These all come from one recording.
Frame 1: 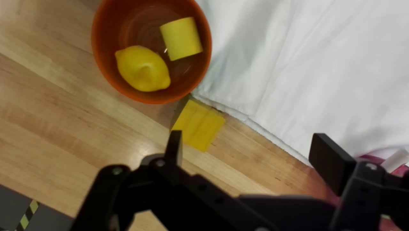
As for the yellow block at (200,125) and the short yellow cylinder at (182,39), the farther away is the yellow block.
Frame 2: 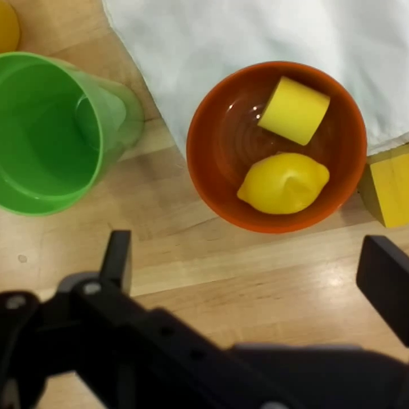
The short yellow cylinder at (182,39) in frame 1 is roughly 3.5 cm across.
